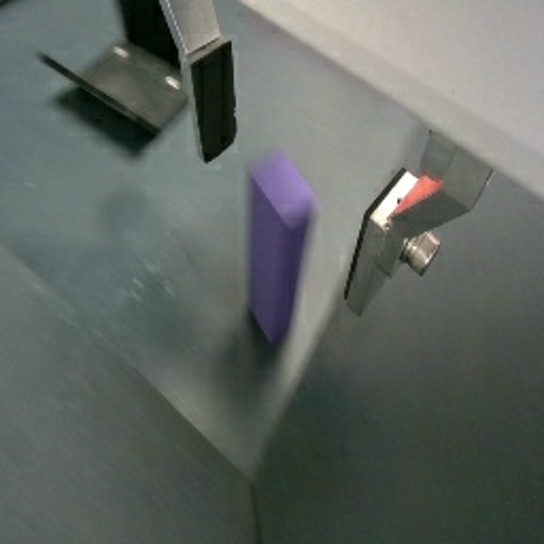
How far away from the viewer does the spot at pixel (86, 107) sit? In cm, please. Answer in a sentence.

Along the camera's viewing axis, the spot at pixel (86, 107) is 33.8 cm out.

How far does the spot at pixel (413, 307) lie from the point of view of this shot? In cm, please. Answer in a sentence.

The range from the camera to the spot at pixel (413, 307) is 18.5 cm.

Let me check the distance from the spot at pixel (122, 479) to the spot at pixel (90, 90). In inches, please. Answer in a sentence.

The real-world distance between the spot at pixel (122, 479) and the spot at pixel (90, 90) is approximately 10.2 in.

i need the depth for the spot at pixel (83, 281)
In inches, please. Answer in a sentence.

The z-distance from the camera to the spot at pixel (83, 281) is 9.8 in.

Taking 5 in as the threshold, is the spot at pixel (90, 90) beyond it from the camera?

yep

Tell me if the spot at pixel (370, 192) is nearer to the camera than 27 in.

yep

